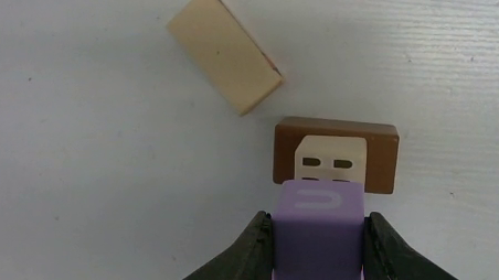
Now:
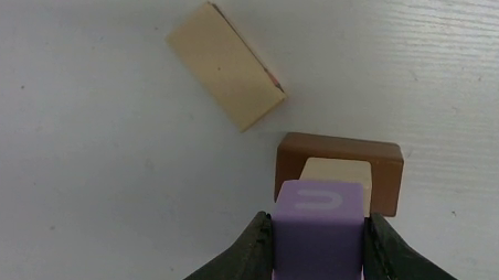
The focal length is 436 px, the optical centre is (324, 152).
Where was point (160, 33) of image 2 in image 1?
[161, 22]
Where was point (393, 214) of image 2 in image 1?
[390, 192]
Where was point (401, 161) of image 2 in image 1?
[396, 137]
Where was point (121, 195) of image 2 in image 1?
[124, 184]
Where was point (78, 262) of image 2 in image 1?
[82, 253]
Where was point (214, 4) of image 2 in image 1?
out of view
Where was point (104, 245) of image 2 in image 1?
[107, 234]
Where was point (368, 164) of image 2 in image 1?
[363, 140]
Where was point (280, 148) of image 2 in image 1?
[278, 128]
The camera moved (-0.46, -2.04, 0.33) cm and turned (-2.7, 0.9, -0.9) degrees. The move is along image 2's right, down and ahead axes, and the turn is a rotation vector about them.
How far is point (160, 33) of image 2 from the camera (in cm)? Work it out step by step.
In image 1: (161, 22)
Lens distortion: small
Corrected for the turn = (161, 22) rotated by (2.7, -0.9, 0.9) degrees = (153, -4)
Parallax in y = -4 - 33 = -37 px
Pixels from centre = -4 - 152 = -156 px
Depth = (focal length * move down - pixels from centre * move ahead) / parallax = (436 * (-2.04) - (-156) * 0.33) / (-37) = (-889.44 - (-51.48)) / (-37) = -837.96 / (-37) = 22.6 cm
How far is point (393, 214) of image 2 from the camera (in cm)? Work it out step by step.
In image 1: (390, 192)
Lens distortion: small
Corrected for the turn = (390, 192) rotated by (2.7, -0.9, 0.9) degrees = (382, 172)
Parallax in y = 172 - 214 = -42 px
Pixels from centre = 172 - 152 = 20 px
Depth = (focal length * move down - pixels from centre * move ahead) / parallax = (436 * (-2.04) - 20 * 0.33) / (-42) = (-889.44 - 6.6) / (-42) = -896.04 / (-42) = 21.3 cm
